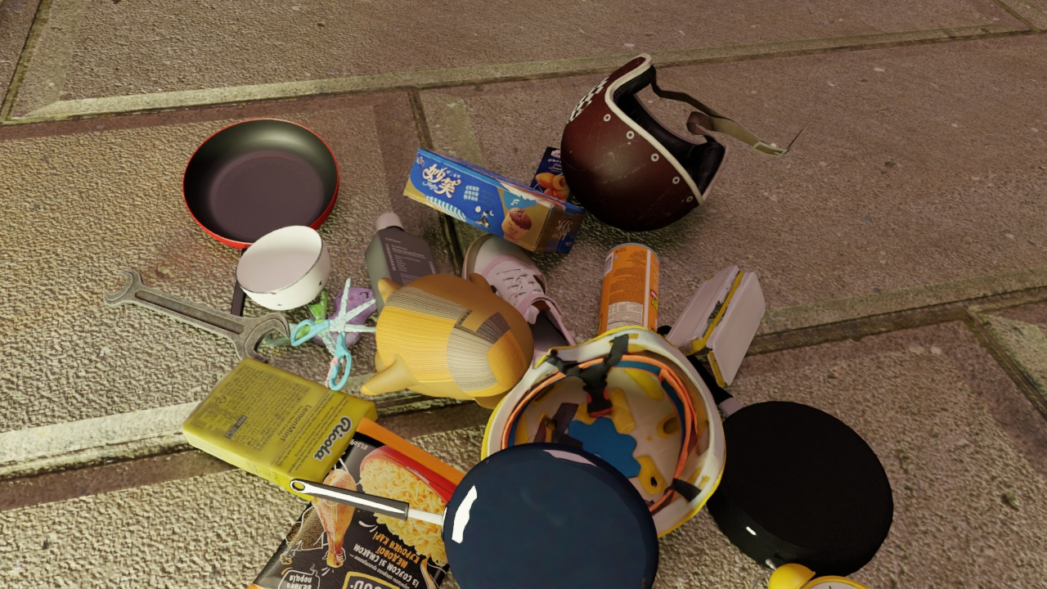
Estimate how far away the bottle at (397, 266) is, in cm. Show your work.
Edge pixels: (370, 283), (428, 244)
Actual size across the view ≈ 9.3 cm
Apparent size = √((428 - 370)² + (283 - 244)²) = 70 px
Focal length ≈ 750 px
Distance = focal length × actual size / apparent size = 750 × 9.3 / 70 = 99.6 cm
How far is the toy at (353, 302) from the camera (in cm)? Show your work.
Edge pixels: (362, 287), (332, 346)
Actual size across the view ≈ 8.4 cm
Apparent size = √((362 - 332)² + (346 - 287)²) = 66 px
Distance = focal length × actual size / apparent size = 750 × 8.4 / 66 = 95.5 cm
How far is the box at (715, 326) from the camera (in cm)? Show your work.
Edge pixels: (756, 275), (699, 357)
Actual size across the view ≈ 12.6 cm
Apparent size = √((756 - 699)² + (357 - 275)²) = 100 px
Distance = focal length × actual size / apparent size = 750 × 12.6 / 100 = 94.5 cm
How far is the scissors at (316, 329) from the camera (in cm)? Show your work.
Edge pixels: (375, 298), (326, 379)
Actual size across the view ≈ 11.6 cm
Apparent size = √((375 - 326)² + (379 - 298)²) = 95 px
Distance = focal length × actual size / apparent size = 750 × 11.6 / 95 = 91.6 cm
